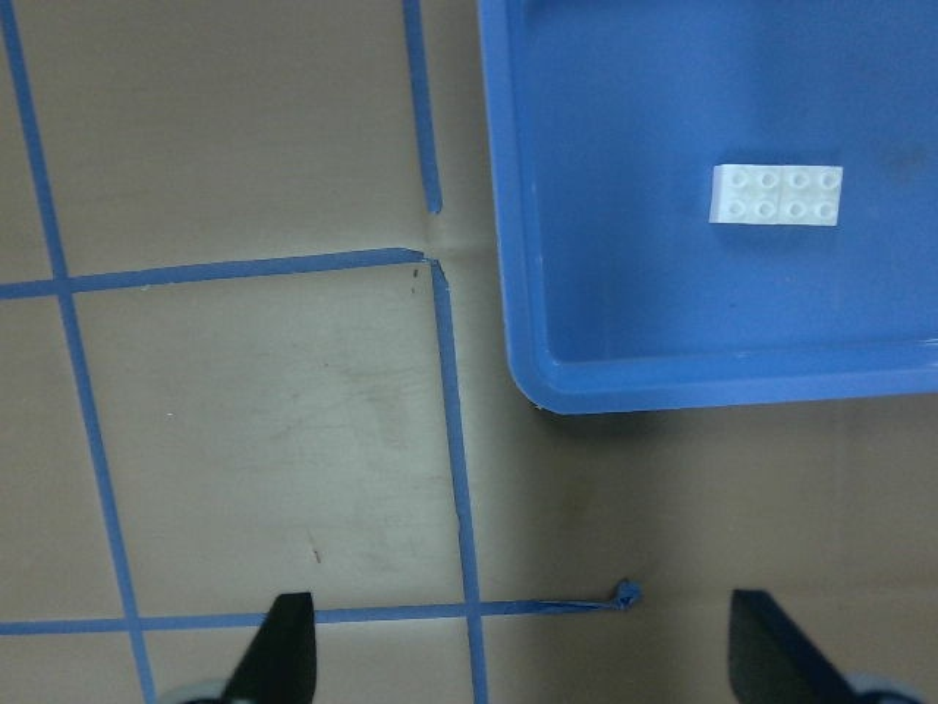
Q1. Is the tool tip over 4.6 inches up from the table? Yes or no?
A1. yes

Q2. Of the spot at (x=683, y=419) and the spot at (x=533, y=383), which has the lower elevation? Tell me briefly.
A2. The spot at (x=683, y=419) is lower.

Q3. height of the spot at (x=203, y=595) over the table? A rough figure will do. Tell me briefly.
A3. Its height is 0 inches.

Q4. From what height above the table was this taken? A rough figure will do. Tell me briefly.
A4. The camera is at 16 inches.

